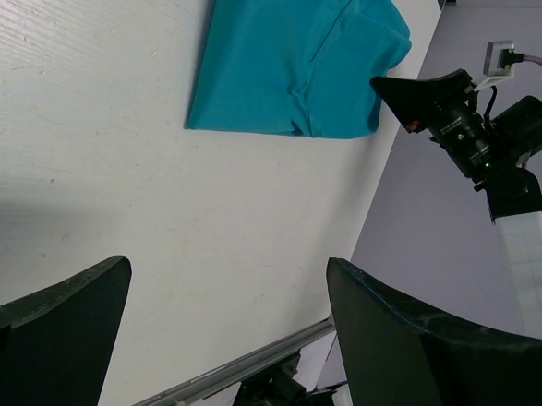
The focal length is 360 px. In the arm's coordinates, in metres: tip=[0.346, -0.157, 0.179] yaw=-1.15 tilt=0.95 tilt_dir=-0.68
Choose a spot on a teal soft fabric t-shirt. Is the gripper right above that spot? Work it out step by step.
Teal soft fabric t-shirt: at (290, 65)
Where the gripper would land: (43, 175)
Error right in the picture ≈ 0.261 m
Error up in the picture ≈ 0.050 m
Picture right, in the arm's axes = (cos(yaw), sin(yaw)) = (cos(-1.15), sin(-1.15)) = (0.408, -0.913)
Picture up, in the arm's axes = (-sin(yaw), cos(yaw)) = (0.913, 0.408)
Move = error right × picture right + error up × picture up = 0.261 × (0.408, -0.913) + 0.050 × (0.913, 0.408) = (0.152, -0.218) m
Target = tip + move = (0.346, -0.157) + (0.152, -0.218) = (0.498, -0.375) m
Distance to move = √(0.152² + (-0.218)²) = 0.266 m
Lined up (within 0.02 m)? 0.266 ≥ 0.02, so no
